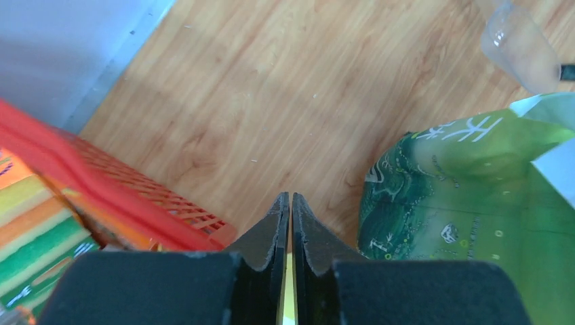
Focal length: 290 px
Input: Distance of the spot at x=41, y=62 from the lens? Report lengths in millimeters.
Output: 326 millimeters
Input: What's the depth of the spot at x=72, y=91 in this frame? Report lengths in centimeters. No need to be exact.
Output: 38 centimeters
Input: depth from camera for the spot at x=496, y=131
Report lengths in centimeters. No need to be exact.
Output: 17 centimeters
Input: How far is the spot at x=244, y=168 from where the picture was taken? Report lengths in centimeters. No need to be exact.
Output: 38 centimeters
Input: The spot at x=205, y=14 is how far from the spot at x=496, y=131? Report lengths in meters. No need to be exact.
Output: 0.38 meters
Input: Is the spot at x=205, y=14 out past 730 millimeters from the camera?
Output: no
